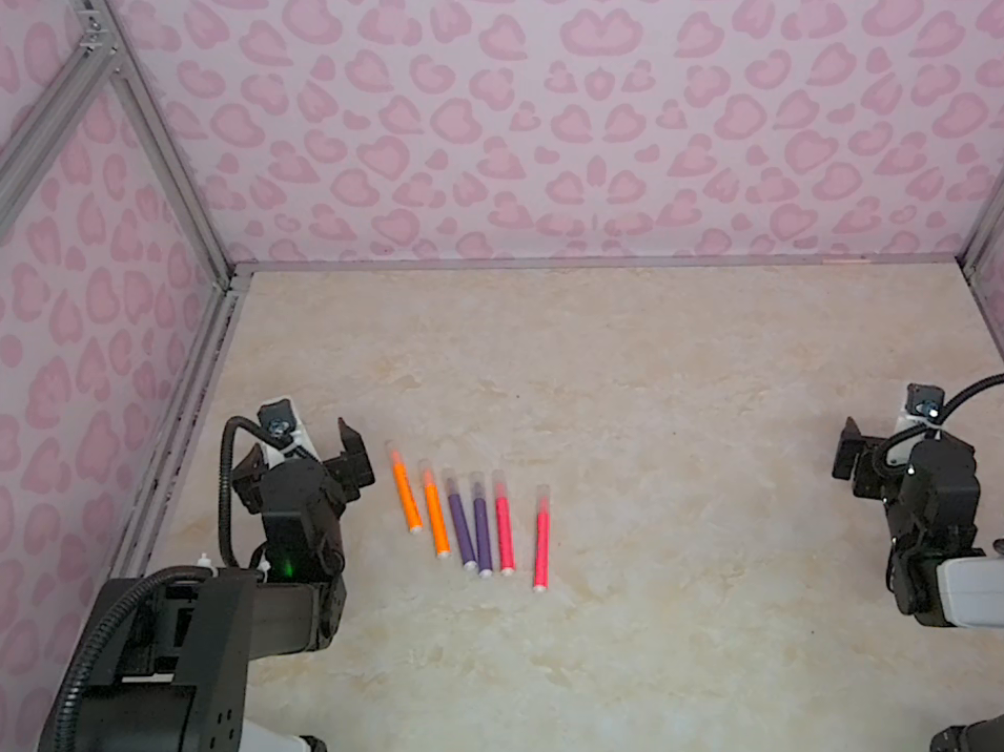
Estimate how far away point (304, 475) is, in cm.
72.2
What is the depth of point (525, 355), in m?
1.126
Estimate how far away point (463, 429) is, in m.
1.041
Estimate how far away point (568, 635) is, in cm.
87.0
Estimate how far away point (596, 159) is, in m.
1.124
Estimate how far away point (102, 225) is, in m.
0.977
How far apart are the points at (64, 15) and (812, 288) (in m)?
1.045
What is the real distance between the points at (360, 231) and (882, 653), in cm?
90.8
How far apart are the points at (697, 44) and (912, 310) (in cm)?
52.2
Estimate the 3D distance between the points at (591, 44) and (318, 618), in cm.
73.1
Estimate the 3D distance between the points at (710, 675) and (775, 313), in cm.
54.0
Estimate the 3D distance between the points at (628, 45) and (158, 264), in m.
0.718
